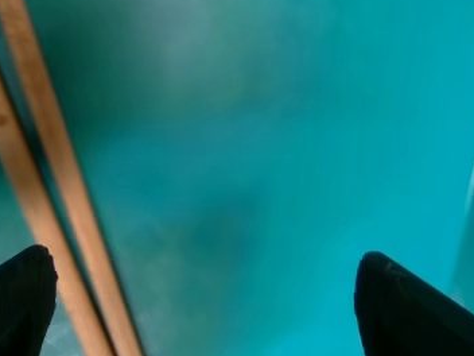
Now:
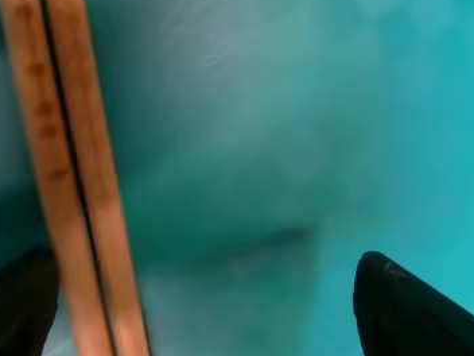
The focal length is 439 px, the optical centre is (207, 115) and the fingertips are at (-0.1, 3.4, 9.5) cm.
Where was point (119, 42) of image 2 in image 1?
[58, 4]
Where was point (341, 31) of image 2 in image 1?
out of view
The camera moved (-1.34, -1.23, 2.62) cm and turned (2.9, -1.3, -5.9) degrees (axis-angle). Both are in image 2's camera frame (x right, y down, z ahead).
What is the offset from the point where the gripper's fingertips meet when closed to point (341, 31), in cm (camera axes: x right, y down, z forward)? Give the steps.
Match in image 1: out of view, so can't triangulate
Depth by eye ≈ 10.9 cm
Right of the camera = (x - centre x) * depth / focal length = (341 - 207) * 10.9 / 439 = 3.3 cm
Down from the camera = (y - centre y) * depth / focal length = (31 - 115) * 10.9 / 439 = -2.1 cm
Offset = (right, down, depth) - fingertips = (3.3, -2.1, 10.9) - (-0.1, 3.4, 9.5) = (3.4, -5.5, 1.4) cm
Would the fingertips close on that exact spot? no
